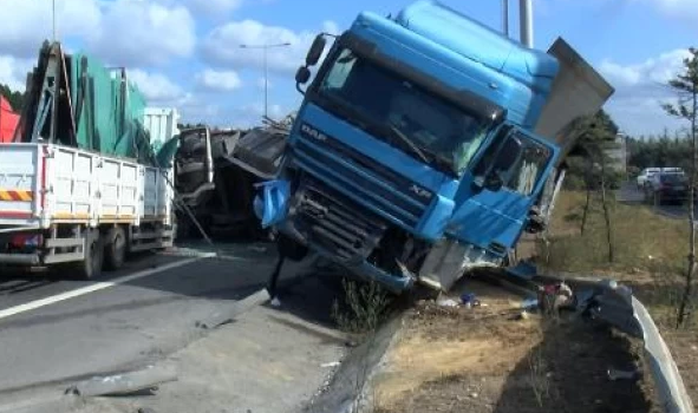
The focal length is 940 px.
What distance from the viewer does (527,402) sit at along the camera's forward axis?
23.2ft

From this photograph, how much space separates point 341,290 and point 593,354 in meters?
5.93

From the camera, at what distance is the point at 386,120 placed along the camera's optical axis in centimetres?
1126

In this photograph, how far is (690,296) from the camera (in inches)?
432

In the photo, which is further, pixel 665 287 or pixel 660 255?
pixel 660 255

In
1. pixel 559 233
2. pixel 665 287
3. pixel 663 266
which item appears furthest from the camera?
pixel 559 233

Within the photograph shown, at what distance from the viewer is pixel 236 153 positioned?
70.8ft

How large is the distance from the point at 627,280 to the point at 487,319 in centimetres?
434

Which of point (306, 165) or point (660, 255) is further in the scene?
point (660, 255)

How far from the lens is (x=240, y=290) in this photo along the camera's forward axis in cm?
1422

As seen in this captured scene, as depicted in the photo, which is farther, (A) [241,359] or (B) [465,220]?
(B) [465,220]

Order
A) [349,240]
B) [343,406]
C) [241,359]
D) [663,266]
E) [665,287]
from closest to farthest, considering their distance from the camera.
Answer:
[343,406]
[241,359]
[349,240]
[665,287]
[663,266]

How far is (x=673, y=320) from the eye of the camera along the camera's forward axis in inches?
400

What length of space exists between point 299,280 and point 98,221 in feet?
10.8

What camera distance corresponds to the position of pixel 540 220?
1457cm

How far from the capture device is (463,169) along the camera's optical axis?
11.2 m

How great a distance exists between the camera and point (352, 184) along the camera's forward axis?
11205 mm

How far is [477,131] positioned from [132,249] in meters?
8.21

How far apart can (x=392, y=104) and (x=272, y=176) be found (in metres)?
9.02

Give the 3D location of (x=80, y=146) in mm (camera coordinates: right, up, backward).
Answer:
(-4373, 973, -15301)

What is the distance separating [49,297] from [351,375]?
5.49 metres

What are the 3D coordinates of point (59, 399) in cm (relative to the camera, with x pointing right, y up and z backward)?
(-214, -143, -690)

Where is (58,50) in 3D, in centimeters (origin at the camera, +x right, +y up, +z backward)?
(-455, 245, -1469)
